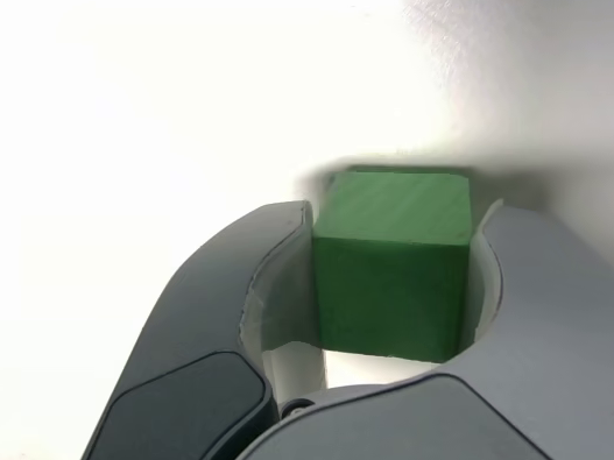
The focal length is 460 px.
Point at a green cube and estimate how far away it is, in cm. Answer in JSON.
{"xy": [393, 231], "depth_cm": 11.2}
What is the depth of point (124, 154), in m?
0.172
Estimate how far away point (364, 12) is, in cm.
12.6
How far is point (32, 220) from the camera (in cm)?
20.3
